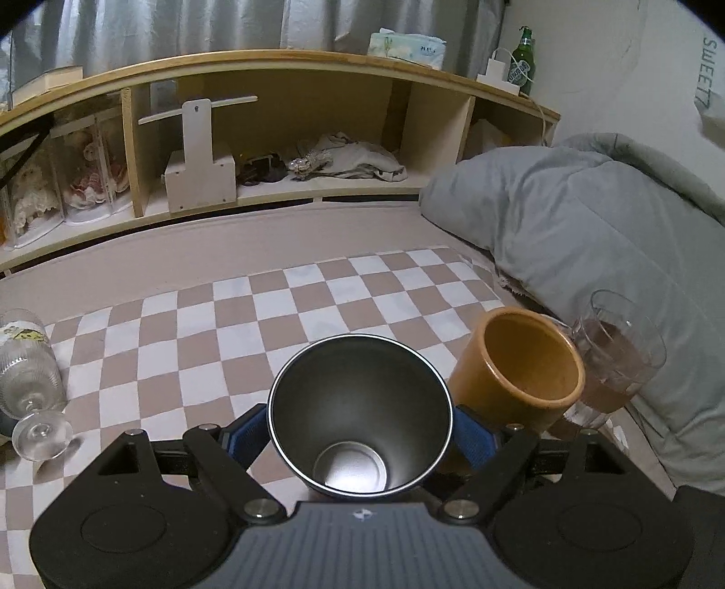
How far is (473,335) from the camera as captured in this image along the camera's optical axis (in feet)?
0.568

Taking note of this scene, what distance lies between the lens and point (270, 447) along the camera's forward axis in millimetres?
229

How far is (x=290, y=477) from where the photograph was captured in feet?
0.709

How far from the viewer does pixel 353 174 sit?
69.6 centimetres

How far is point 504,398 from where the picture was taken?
0.149 meters

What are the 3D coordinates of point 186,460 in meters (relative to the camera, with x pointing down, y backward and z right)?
(0.040, -0.088, -0.054)

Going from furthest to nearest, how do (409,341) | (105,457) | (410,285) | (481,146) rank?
(481,146)
(410,285)
(409,341)
(105,457)

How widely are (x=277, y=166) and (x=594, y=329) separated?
67.0 cm

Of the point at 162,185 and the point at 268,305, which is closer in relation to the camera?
the point at 268,305

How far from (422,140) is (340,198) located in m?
0.322

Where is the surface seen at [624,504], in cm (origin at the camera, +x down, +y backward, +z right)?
(3.7, -4.8, 5.6)

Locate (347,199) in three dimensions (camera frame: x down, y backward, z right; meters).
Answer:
(-0.280, -0.685, -0.030)

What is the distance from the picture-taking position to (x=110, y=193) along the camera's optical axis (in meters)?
0.482

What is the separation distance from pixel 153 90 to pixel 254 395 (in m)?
0.757

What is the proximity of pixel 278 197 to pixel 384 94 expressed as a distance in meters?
0.468

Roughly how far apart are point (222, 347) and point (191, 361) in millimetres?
31

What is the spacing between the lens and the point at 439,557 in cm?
4.7

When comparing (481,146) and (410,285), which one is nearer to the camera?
(410,285)

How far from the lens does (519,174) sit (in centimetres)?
52.1

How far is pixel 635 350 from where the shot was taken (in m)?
0.181

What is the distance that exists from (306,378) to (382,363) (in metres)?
0.040

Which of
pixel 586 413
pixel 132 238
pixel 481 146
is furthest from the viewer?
pixel 481 146
